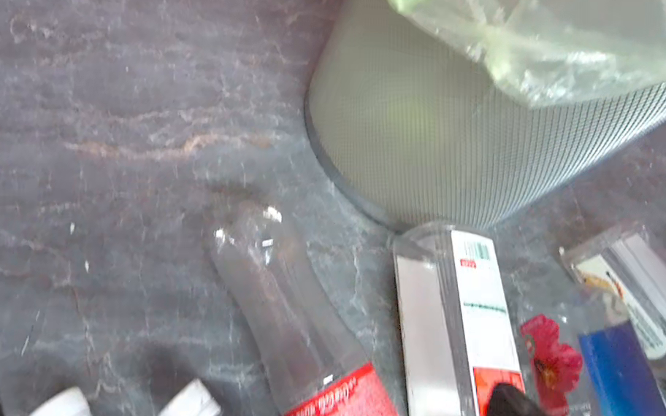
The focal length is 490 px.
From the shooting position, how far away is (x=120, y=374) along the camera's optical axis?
0.999 feet

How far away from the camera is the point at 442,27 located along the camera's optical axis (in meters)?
0.252

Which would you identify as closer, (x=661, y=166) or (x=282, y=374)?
(x=282, y=374)

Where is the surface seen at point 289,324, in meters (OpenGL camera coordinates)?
(-0.031, -0.068, -0.330)

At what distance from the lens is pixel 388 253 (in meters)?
0.434

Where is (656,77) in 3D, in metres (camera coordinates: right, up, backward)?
(0.139, 0.056, -0.242)

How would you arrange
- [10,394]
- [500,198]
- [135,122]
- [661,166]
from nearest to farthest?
[10,394] → [135,122] → [500,198] → [661,166]

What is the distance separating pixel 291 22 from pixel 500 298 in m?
0.322

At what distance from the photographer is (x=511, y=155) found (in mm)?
351

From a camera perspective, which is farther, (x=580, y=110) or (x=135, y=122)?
(x=135, y=122)

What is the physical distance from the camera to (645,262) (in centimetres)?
46.2

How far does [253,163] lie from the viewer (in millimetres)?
416

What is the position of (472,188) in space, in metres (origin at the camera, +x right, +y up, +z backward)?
(0.099, 0.016, -0.392)

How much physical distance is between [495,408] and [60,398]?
229mm

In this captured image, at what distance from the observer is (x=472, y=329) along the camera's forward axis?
0.346m

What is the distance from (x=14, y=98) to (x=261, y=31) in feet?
0.815

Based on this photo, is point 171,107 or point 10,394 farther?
point 171,107

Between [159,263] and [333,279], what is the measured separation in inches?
5.32

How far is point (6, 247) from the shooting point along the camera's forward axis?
0.303 meters

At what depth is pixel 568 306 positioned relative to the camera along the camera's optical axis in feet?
1.524

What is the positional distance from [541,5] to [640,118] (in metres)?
0.145

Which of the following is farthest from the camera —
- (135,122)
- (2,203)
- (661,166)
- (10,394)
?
(661,166)

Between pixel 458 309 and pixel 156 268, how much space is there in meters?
0.204
